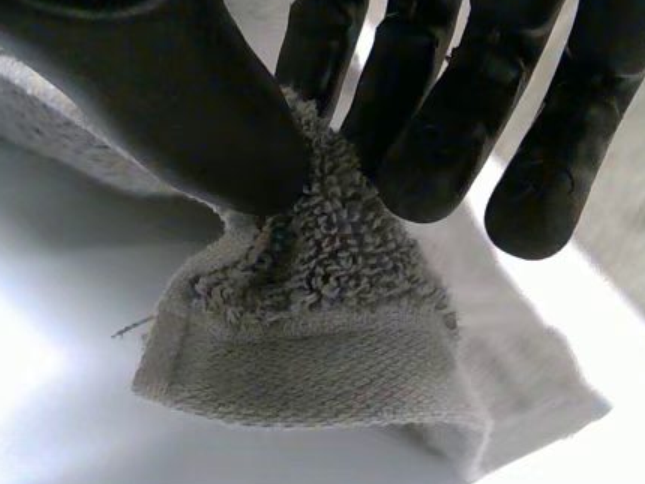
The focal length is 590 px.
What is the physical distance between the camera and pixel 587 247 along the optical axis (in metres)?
0.617

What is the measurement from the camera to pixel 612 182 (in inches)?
23.51

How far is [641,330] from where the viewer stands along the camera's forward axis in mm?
559

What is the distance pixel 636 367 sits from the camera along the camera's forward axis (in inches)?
19.52

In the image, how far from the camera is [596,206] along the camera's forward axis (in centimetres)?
60.9

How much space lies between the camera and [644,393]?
0.470 metres

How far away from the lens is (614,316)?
1.788ft

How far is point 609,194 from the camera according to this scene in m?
0.600

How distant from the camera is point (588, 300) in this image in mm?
537
